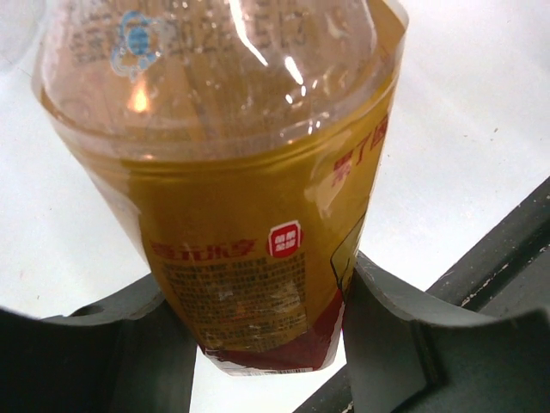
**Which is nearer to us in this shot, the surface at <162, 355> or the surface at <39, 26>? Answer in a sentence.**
For the surface at <162, 355> versus the surface at <39, 26>, closer to the camera is the surface at <162, 355>.

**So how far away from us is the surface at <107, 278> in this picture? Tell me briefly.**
The surface at <107, 278> is at a depth of 28.9 cm.

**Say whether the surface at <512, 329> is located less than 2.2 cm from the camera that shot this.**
no

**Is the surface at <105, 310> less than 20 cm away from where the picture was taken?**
yes

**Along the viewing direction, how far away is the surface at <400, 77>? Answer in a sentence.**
The z-distance from the camera to the surface at <400, 77> is 29.1 cm.

